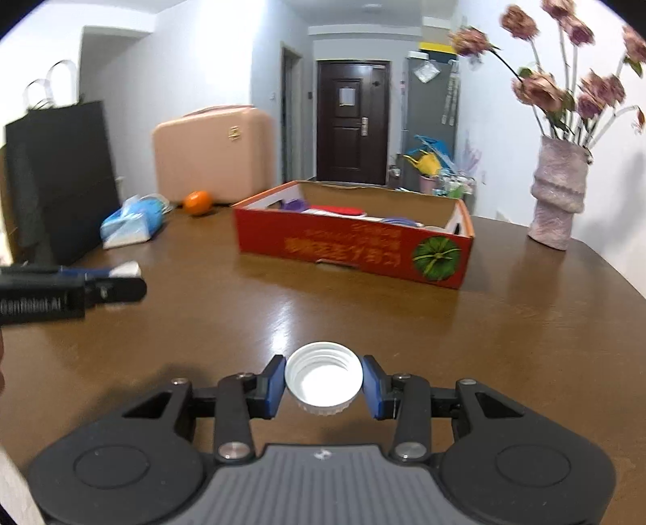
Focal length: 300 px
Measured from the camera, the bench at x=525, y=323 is 28.4 cm away.
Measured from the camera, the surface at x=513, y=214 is 117.9 cm away.
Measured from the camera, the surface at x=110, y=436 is 5.0 cm away.
